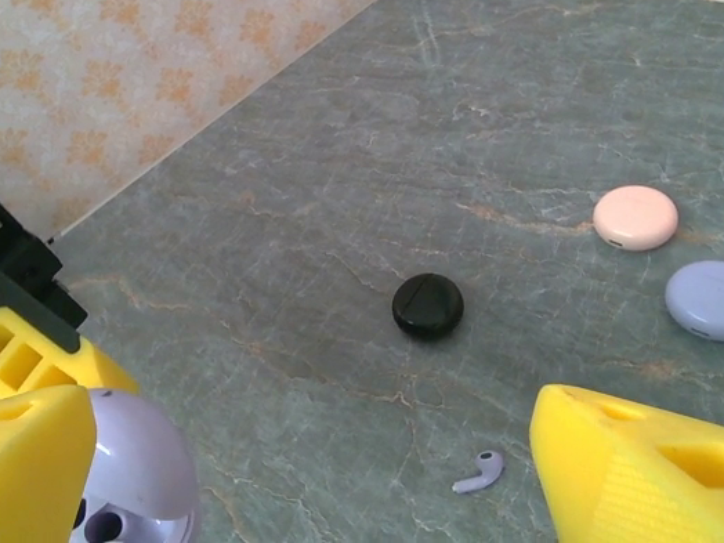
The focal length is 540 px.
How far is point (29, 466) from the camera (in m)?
0.074
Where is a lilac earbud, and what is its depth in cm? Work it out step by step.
Pixel: (491, 463)
Edges: (467, 493), (499, 453)
Size in the image = sqrt((499 - 467)^2 + (493 - 453)^2) = 51 px
Physical size ≈ 2.9 cm
Depth = focal length * physical size / size in the image = 540 * 2.9 / 51 = 30.7 cm
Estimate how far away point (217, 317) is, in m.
0.463
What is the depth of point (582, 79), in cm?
48.9
